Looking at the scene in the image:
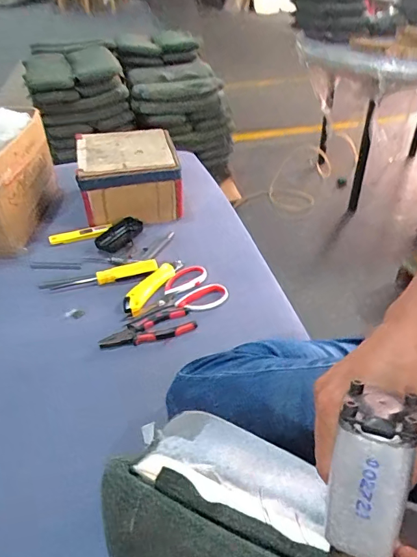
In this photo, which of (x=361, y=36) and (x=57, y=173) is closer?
(x=57, y=173)

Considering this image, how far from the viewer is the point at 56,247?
2.965 feet

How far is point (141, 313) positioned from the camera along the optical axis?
0.74m

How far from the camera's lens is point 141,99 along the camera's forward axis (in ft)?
7.01

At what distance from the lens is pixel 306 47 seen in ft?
6.66

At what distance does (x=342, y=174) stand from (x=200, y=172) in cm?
169.0

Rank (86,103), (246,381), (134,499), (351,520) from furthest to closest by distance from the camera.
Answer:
(86,103)
(246,381)
(134,499)
(351,520)

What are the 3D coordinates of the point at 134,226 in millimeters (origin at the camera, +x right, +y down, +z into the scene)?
(-161, -113, 949)

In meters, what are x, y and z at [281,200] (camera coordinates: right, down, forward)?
(0.440, -0.467, 2.629)

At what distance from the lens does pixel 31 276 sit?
0.82m

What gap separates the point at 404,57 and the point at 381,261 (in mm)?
942

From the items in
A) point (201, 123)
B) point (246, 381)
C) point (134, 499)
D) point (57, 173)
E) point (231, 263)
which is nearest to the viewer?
point (134, 499)

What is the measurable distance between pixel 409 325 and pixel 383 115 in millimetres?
2099

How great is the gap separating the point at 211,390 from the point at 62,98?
1831 mm

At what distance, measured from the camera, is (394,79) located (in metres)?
1.82

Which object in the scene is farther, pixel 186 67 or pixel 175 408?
pixel 186 67

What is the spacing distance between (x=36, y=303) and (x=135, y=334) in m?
0.21

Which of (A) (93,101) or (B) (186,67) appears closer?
(A) (93,101)

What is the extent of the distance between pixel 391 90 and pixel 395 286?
34.94 inches

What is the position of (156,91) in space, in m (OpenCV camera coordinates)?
(-0.259, -0.935, 2.189)

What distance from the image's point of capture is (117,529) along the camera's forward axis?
0.35 meters

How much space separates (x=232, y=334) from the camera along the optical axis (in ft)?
2.38

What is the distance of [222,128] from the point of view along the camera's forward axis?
233.1 cm
